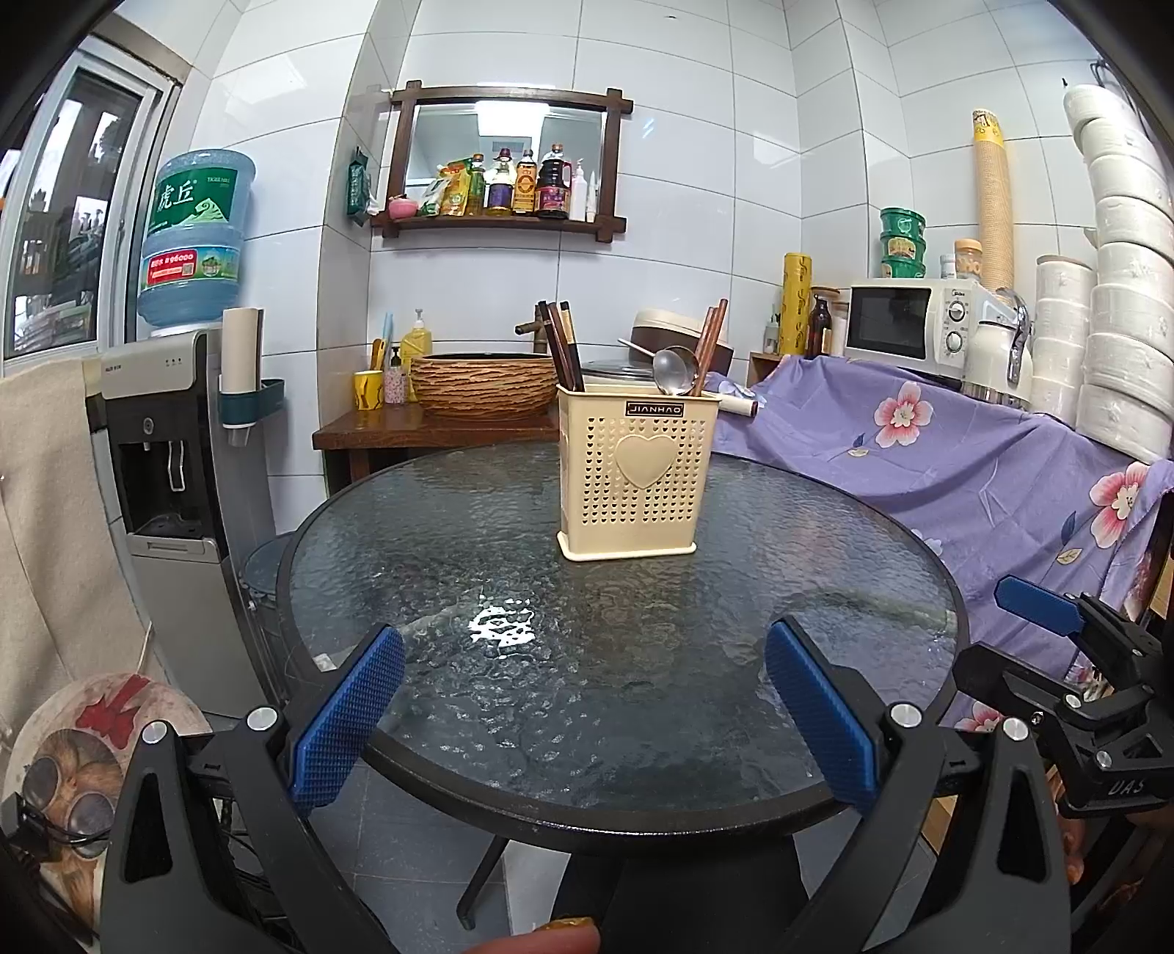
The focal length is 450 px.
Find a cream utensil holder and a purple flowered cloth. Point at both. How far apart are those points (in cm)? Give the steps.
Cream utensil holder: pixel (637, 476), depth ~ 40.4 cm
Purple flowered cloth: pixel (969, 469), depth ~ 60.6 cm
Offset across the image ~ 66.1 cm
Depth offset = 60.6 - 40.4 = 20.2 cm
Distance = sqrt(offset across the image**2 + depth offset**2) = sqrt(66.1**2 + 20.2**2) = 69.1 cm
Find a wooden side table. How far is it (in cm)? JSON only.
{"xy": [367, 428], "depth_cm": 91.5}
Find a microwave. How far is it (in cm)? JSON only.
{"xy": [910, 326], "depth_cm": 85.7}
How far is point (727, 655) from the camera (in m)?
0.30
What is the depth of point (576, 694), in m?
0.26
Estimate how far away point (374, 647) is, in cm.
9.5
